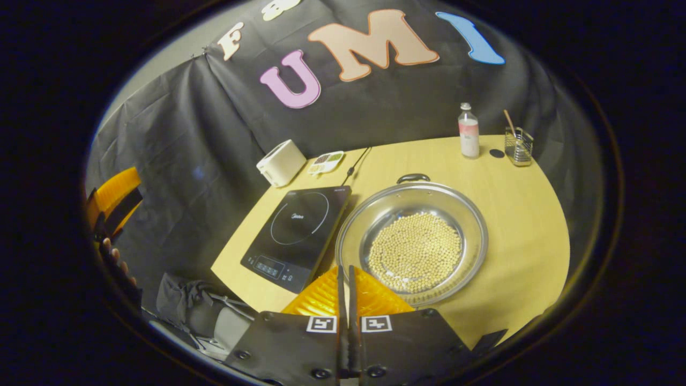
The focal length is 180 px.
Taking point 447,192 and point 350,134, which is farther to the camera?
point 350,134

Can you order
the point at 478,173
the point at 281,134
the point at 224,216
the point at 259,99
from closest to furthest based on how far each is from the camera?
the point at 478,173 < the point at 259,99 < the point at 281,134 < the point at 224,216

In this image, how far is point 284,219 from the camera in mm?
464

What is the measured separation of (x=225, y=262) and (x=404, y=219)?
0.653m

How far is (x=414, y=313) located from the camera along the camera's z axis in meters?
0.060

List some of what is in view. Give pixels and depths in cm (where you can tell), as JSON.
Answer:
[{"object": "bottle", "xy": [468, 138], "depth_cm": 38.6}, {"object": "small divided dish", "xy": [326, 161], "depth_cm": 76.2}, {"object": "wooden table", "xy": [528, 214]}, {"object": "black induction cooktop", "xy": [296, 230], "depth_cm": 41.1}, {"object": "white toaster", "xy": [281, 162], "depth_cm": 70.8}, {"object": "glass holder", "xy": [517, 146]}]

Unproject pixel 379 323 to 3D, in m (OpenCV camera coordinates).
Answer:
(0.016, 0.064, 0.057)

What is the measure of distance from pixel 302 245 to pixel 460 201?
357mm

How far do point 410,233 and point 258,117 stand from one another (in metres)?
0.830

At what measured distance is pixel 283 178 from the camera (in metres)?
0.723

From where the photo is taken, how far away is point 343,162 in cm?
72.8

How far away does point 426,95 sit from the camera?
458 mm

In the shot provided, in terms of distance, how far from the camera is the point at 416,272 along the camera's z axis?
0.277 metres

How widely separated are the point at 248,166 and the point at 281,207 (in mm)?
486

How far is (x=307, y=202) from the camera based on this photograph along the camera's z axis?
48.9 cm

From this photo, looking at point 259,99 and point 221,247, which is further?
point 221,247

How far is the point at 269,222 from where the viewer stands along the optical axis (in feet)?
1.557

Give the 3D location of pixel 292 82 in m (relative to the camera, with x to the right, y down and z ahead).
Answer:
(-0.207, -0.530, 0.527)
